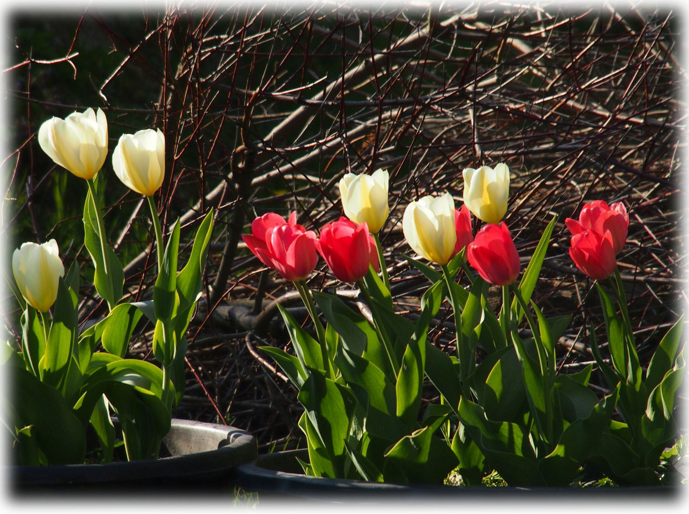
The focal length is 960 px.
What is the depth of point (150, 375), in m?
1.022
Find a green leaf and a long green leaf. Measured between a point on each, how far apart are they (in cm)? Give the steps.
Green leaf: pixel (413, 370), depth ~ 90.0 cm
Long green leaf: pixel (533, 270), depth ~ 95.8 cm
Gap in the image plane ~ 15.5 cm
Depth gap = 95.8 - 90.0 = 5.8 cm
Straight-line distance = sqrt(gap in the image plane**2 + depth gap**2) = sqrt(15.5**2 + 5.8**2) = 16.5 cm
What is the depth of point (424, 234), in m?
0.874
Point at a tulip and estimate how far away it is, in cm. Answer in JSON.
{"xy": [76, 142], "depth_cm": 97.2}
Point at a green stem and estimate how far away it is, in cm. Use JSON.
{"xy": [540, 360], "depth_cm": 88.3}
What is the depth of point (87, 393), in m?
0.985
